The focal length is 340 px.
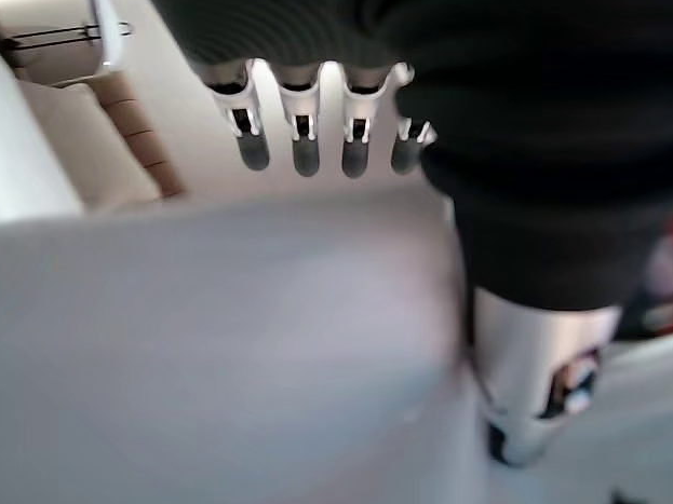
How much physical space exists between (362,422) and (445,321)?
38mm

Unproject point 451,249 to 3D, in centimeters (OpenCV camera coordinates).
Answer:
(3.3, -0.1, 9.7)

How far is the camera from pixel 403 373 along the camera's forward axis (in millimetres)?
95

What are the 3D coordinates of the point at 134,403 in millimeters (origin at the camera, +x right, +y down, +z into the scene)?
(-59, 44, 96)

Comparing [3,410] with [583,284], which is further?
[3,410]

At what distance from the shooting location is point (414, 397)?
0.096 meters

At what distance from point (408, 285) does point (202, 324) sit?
6.2 centimetres

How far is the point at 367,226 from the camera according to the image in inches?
3.88

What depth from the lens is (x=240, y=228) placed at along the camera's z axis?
3.97 inches

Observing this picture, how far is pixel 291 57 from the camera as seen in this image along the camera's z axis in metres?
0.066

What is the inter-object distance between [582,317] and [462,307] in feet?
0.100

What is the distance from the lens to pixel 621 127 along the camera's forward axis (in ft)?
0.143

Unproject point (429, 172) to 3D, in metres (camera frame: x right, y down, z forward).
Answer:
(0.018, -0.015, 0.066)

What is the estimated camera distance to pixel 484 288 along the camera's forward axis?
0.078 meters

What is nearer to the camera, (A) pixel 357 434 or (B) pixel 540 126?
(B) pixel 540 126

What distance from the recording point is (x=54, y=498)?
0.091 metres

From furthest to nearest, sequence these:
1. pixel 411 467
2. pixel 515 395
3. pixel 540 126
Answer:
1. pixel 411 467
2. pixel 515 395
3. pixel 540 126

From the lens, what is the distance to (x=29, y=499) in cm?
9.0

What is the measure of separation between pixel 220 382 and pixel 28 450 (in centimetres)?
5.8

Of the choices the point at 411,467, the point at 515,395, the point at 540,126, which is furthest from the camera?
the point at 411,467

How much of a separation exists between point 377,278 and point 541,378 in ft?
0.160

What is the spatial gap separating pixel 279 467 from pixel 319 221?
0.071m

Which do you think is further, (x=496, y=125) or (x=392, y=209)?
(x=392, y=209)
